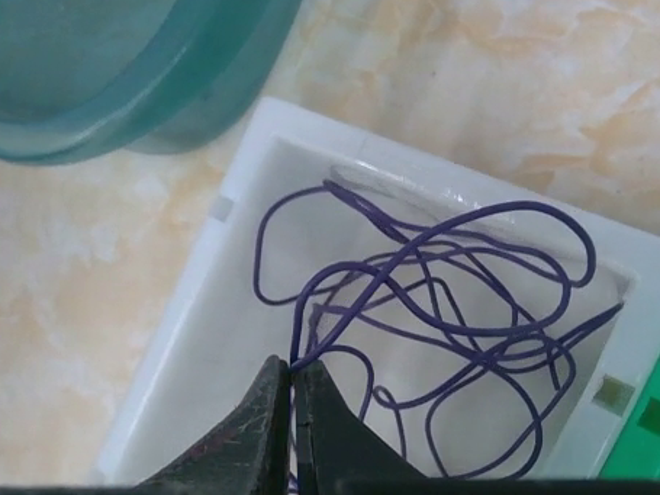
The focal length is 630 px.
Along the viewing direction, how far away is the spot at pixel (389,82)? 256 mm.
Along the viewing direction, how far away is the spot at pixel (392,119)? 253 mm.
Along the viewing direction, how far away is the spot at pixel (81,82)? 322 mm.
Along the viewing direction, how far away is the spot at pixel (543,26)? 237 mm.
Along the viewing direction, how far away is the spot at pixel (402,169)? 162 mm.
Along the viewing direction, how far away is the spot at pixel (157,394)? 178 mm.
